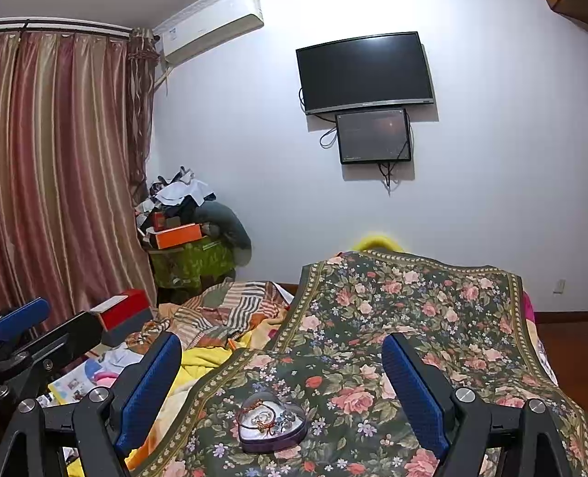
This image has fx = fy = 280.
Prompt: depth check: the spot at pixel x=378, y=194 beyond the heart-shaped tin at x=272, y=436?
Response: Yes.

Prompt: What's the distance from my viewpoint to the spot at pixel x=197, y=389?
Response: 1.4 ft.

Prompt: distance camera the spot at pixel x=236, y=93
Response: 5.6 ft.

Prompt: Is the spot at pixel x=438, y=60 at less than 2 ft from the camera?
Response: No.

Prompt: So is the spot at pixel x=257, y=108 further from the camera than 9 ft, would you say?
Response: No.

